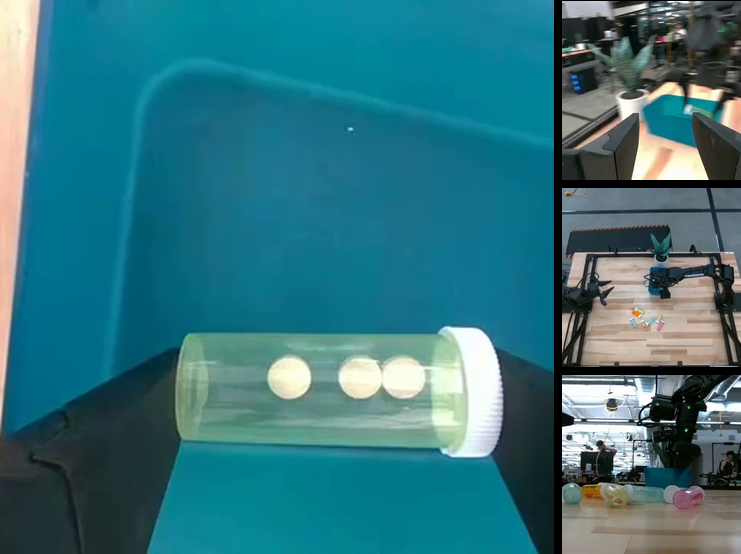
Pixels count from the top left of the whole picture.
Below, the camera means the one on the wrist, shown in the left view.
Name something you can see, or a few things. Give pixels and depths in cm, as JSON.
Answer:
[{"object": "yellow-green pill bottle", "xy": [319, 391], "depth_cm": 9.5}]

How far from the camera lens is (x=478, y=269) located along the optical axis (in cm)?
16.1

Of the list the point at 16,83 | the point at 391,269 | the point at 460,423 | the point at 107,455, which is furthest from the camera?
the point at 391,269

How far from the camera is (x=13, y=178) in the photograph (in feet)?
0.433

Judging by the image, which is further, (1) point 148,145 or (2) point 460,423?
(1) point 148,145

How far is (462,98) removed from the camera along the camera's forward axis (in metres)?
0.142

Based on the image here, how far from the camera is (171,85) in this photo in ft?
0.443

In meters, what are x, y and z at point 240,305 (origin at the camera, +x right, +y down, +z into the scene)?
(-0.011, 0.008, 0.147)

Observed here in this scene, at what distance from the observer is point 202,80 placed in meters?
0.136

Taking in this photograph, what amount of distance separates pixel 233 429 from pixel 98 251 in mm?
66

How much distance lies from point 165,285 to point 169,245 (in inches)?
0.45

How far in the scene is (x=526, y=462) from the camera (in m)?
0.084

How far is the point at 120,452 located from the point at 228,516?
0.317 ft

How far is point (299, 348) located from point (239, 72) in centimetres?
8.2

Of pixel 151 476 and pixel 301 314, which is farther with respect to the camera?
pixel 301 314

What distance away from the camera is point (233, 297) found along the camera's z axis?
0.481 feet

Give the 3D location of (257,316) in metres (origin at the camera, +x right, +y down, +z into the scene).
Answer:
(-0.006, 0.012, 0.149)

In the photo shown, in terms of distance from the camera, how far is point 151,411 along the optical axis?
0.084 m
